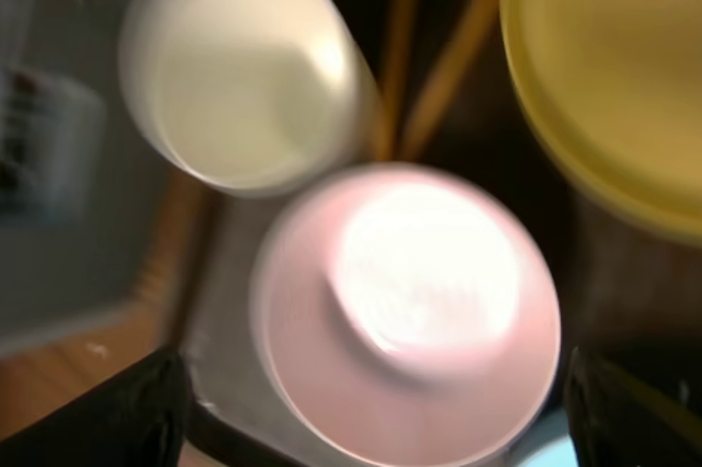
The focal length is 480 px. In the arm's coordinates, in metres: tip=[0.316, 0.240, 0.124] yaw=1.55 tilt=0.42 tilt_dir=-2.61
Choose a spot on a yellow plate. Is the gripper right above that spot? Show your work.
Yellow plate: at (678, 43)
Going straight down, the gripper lands at: (438, 267)
Error right in the picture ≈ 0.096 m
Error up in the picture ≈ 0.097 m
Picture right, in the arm's axes = (cos(yaw), sin(yaw)) = (cos(1.55), sin(1.55)) = (0.021, 1.000)
Picture up, in the arm's axes = (-sin(yaw), cos(yaw)) = (-1.000, 0.021)
Move = error right * picture right + error up * picture up = 0.096 * (0.021, 1.000) + 0.097 * (-1.000, 0.021) = (-0.095, 0.098) m
Goal = tip + move = (0.316, 0.240) + (-0.095, 0.098) = (0.221, 0.338) m
Length of the move = sqrt((-0.095)^2 + 0.098^2) = 0.136 m
Lined up (within 0.02 m)? 0.136 >= 0.02, so no
